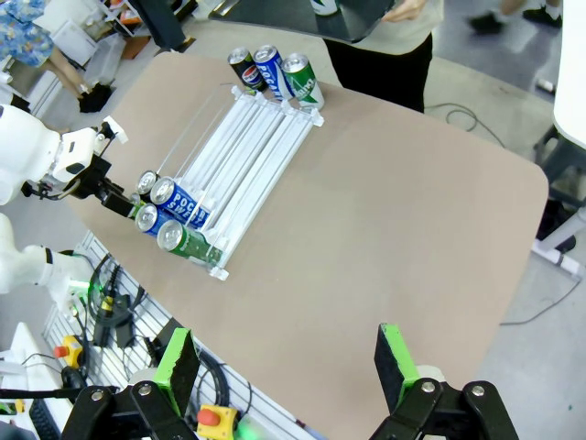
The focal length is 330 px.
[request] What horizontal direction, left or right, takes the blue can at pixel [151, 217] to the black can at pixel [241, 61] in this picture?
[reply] right
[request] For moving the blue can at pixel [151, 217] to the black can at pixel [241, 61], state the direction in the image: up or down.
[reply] up
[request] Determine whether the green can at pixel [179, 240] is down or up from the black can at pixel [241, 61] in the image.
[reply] down
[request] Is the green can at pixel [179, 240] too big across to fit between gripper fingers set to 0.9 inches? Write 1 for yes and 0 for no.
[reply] 1
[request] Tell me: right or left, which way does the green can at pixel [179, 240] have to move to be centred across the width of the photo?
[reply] right
